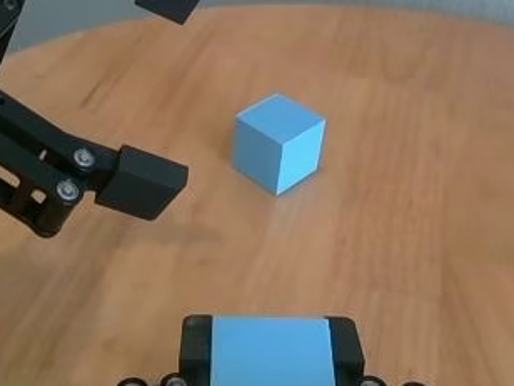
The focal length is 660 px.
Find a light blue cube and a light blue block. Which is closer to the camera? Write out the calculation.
Light blue cube: pixel (279, 132), depth ≈ 29.7 cm
Light blue block: pixel (272, 363), depth ≈ 14.7 cm
Compare the depths: 14.7 < 29.7
Closer: light blue block
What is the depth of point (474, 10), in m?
0.508
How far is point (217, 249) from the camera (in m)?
0.279
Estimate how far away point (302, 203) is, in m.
0.307
